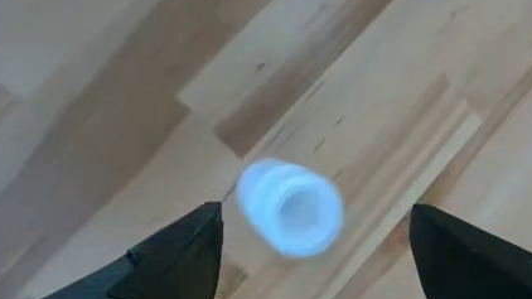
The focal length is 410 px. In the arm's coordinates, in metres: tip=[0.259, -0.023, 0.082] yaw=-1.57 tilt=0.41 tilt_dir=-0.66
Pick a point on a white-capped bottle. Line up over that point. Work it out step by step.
White-capped bottle: at (290, 208)
Spot straight below the gripper: (290, 203)
Error right in the picture ≈ 0.000 m
Error up in the picture ≈ -0.002 m
Picture right, in the arm's axes = (cos(yaw), sin(yaw)) = (cos(-1.57), sin(-1.57)) = (0.001, -1.000)
Picture up, in the arm's axes = (-sin(yaw), cos(yaw)) = (1.000, 0.001)
Move = error right × picture right + error up × picture up = 0.000 × (0.001, -1.000) + (-0.002) × (1.000, 0.001) = (-0.002, 0.000) m
Goal = tip + move = (0.259, -0.023) + (-0.002, 0.000) = (0.257, -0.023) m
Length of the move = √((-0.002)² + 0.000²) = 0.002 m
Lined up already (within 0.02 m)? 0.002 < 0.02, so yes
